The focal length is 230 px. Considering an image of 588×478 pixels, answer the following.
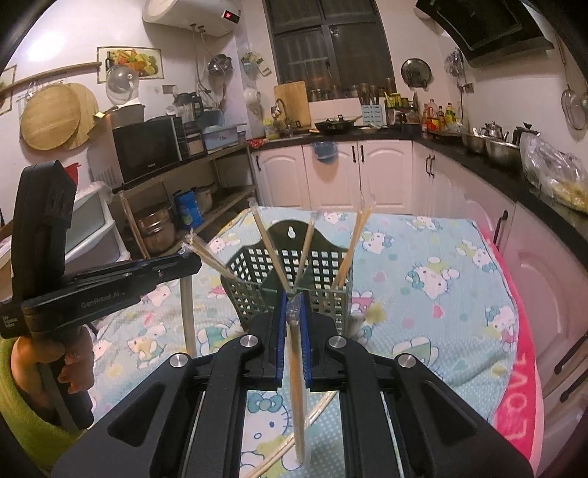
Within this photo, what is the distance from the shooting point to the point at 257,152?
1.689m

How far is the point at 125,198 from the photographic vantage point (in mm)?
718

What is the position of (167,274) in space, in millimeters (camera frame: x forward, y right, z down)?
(143, -90, 23)

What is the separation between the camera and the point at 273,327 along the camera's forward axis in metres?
0.088

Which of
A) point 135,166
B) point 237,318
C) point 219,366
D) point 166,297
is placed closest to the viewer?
point 219,366

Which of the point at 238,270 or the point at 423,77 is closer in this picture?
the point at 238,270

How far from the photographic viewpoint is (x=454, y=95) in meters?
1.238

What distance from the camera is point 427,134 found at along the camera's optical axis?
1226 millimetres

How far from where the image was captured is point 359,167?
1538 millimetres

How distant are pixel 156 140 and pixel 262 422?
1155 millimetres

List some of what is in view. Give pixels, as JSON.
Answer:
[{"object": "pink towel", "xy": [522, 386]}]

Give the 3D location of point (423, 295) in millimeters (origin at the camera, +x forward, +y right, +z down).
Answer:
(340, 230, 95)

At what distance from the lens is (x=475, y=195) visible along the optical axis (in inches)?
21.78

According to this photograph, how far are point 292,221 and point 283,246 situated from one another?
1.76 inches

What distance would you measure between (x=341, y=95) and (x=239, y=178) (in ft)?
4.082

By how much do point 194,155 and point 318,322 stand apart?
4.336 ft

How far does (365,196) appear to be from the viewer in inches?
64.89

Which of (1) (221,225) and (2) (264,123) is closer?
(1) (221,225)
